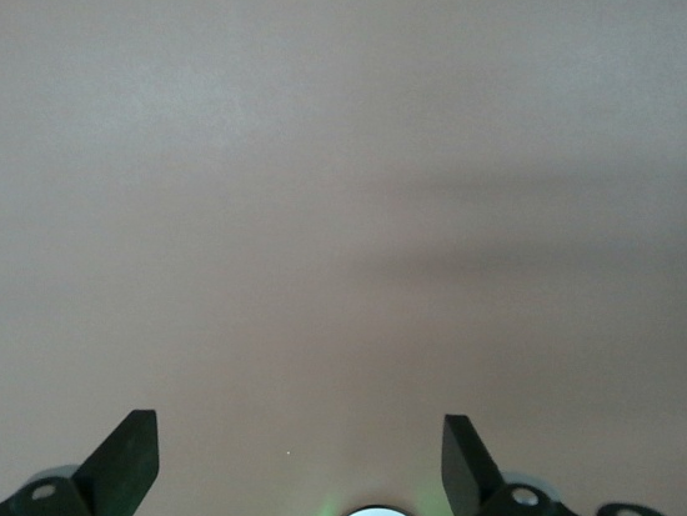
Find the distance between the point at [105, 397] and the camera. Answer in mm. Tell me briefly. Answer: About 690 mm from the camera.
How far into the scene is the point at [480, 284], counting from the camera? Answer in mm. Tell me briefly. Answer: Around 643 mm.
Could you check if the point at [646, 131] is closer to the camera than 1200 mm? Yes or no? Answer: yes
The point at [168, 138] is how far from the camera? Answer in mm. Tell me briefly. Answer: Somewhere near 602 mm.
